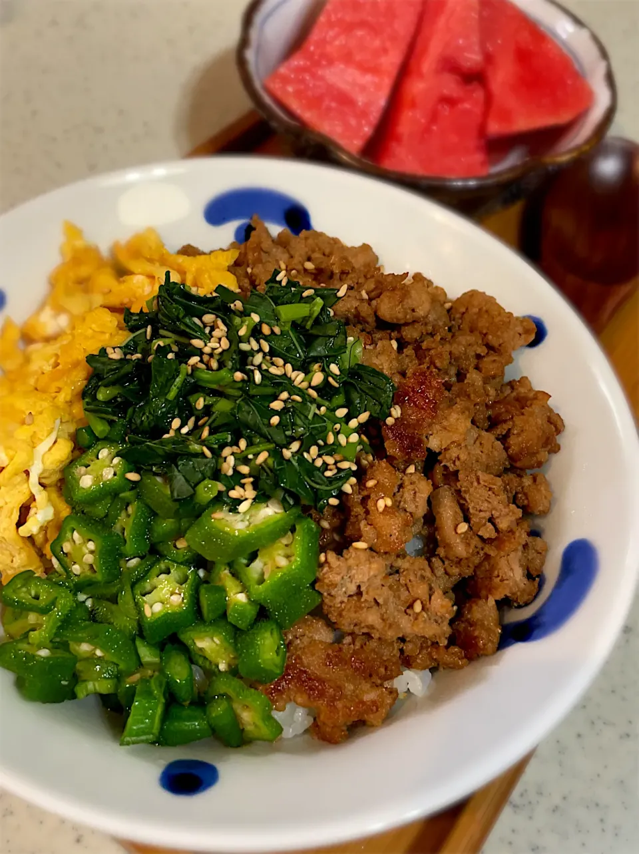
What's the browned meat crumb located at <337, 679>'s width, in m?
About 0.030 meters.
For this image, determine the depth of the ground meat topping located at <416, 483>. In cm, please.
About 25.0 centimeters.
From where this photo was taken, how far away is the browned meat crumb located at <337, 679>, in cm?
About 23.9 centimeters.
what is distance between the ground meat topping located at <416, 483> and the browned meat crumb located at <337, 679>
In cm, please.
About 5.7 centimeters.
